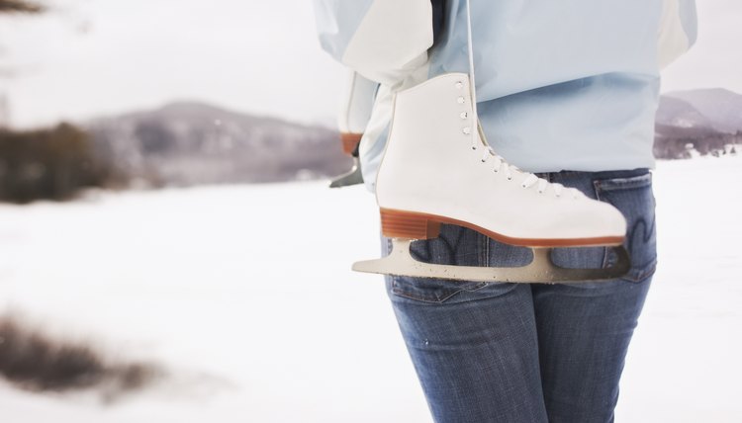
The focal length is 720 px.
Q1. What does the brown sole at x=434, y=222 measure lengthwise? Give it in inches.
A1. ~10.3 inches

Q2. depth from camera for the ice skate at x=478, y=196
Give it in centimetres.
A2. ~74.9 centimetres

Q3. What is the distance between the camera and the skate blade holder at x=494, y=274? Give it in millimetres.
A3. ~754 millimetres

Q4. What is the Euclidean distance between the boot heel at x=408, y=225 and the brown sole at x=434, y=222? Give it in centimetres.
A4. ~3.2 centimetres

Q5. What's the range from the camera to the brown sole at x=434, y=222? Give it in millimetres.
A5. ~800 millimetres

